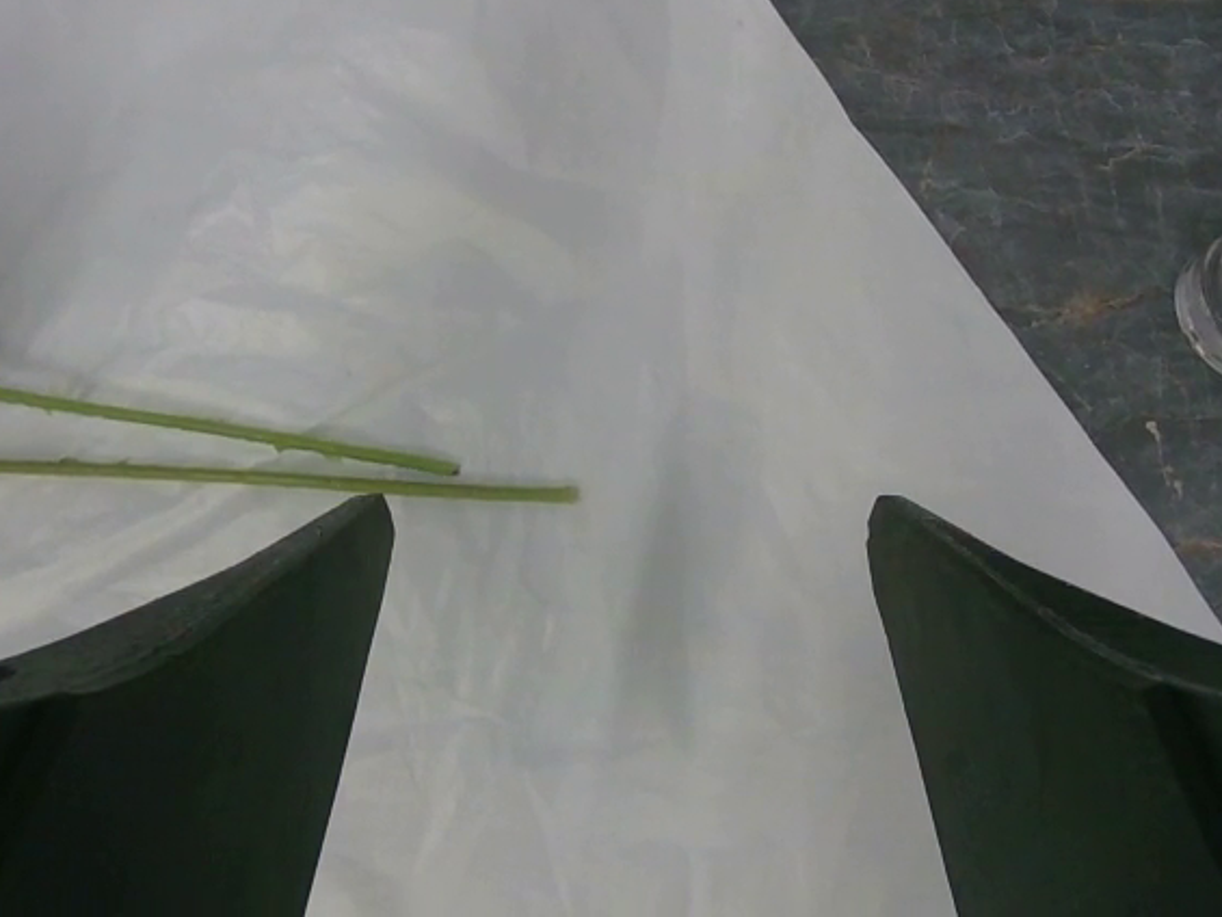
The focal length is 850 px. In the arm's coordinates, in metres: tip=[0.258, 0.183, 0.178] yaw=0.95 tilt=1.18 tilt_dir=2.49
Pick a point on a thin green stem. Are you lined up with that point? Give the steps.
Thin green stem: pixel (288, 442)
Spot straight below the gripper: (601, 598)
Gap right in the picture ≈ -0.115 m
Gap up in the picture ≈ 0.056 m
Picture right, in the arm's axes = (cos(yaw), sin(yaw)) = (cos(0.95), sin(0.95)) = (0.582, 0.813)
Picture up, in the arm's axes = (-sin(yaw), cos(yaw)) = (-0.813, 0.582)
Move = gap right · picture right + gap up · picture up = -0.115 · (0.582, 0.813) + 0.056 · (-0.813, 0.582) = (-0.112, -0.061) m
New position = tip + move = (0.258, 0.183) + (-0.112, -0.061) = (0.146, 0.122) m
Distance to move = √((-0.112)² + (-0.061)²) = 0.128 m
Lined up (within 0.02 m)? 0.128 ≥ 0.02, so no
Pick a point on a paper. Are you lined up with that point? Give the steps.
Paper: pixel (472, 169)
Spot straight below the gripper: (601, 598)
Gap right in the picture ≈ -0.053 m
Gap up in the picture ≈ 0.171 m
Picture right, in the arm's axes = (cos(yaw), sin(yaw)) = (cos(0.95), sin(0.95)) = (0.582, 0.813)
Picture up, in the arm's axes = (-sin(yaw), cos(yaw)) = (-0.813, 0.582)
Move = gap right · picture right + gap up · picture up = -0.053 · (0.582, 0.813) + 0.171 · (-0.813, 0.582) = (-0.170, 0.056) m
New position = tip + move = (0.258, 0.183) + (-0.170, 0.056) = (0.088, 0.239) m
Distance to move = √((-0.170)² + 0.056²) = 0.179 m
Lined up (within 0.02 m)? 0.179 ≥ 0.02, so no
